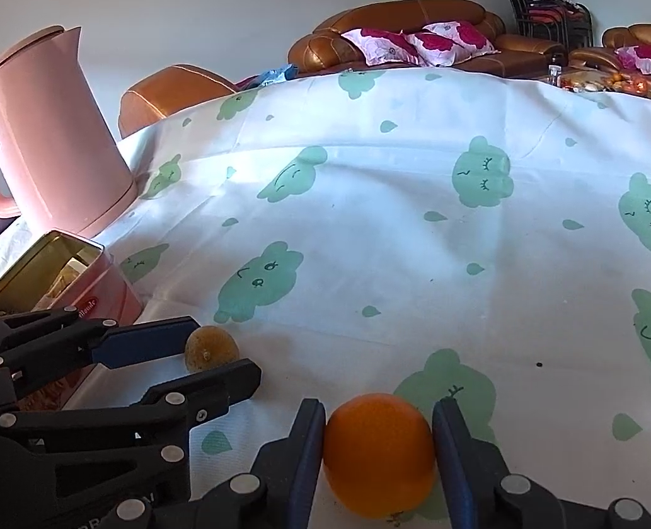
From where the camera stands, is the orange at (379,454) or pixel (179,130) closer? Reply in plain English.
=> Should be the orange at (379,454).
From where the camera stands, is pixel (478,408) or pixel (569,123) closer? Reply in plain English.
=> Should be pixel (478,408).
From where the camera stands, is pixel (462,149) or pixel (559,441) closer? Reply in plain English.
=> Should be pixel (559,441).
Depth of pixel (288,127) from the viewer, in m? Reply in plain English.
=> Estimated at 0.335 metres.
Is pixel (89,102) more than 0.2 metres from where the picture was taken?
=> Yep.
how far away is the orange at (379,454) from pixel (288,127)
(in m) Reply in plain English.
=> The distance is about 0.300 metres.
